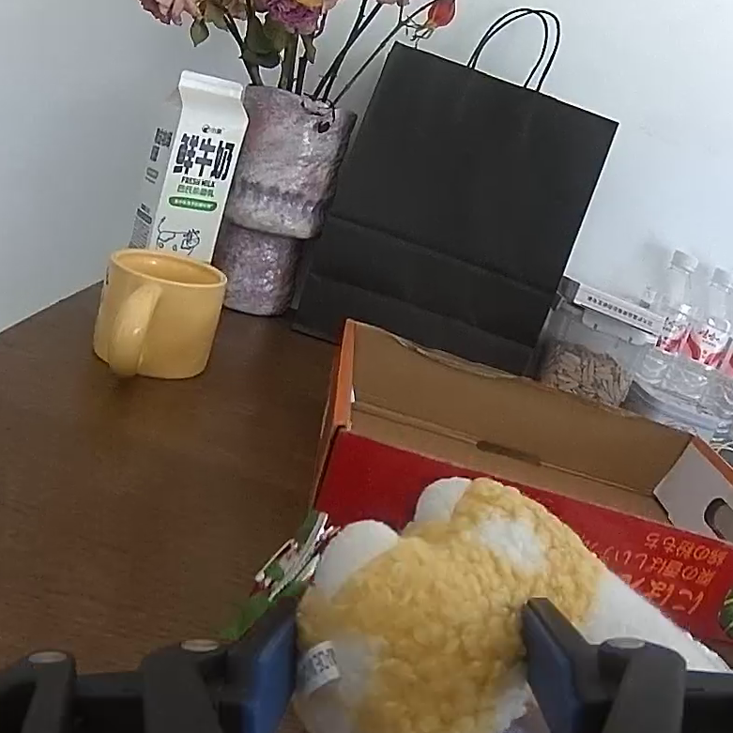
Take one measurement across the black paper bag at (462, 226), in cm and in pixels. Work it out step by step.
True size ≈ 25.2 cm
Edges: (339, 180), (564, 265)
Size in pixels = √((564 − 339)² + (265 − 180)²) = 241 px
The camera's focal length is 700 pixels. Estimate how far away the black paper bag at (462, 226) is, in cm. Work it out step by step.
Depth = focal length × true size ÷ size in pixels = 700 × 25.2 ÷ 241 = 73.2 cm
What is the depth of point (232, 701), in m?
0.09
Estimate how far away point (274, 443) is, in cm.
47.4
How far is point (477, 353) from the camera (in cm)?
75.2
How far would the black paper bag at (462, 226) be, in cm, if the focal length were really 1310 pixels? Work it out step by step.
Depth = focal length × true size ÷ size in pixels = 1310 × 25.2 ÷ 241 = 137.0 cm
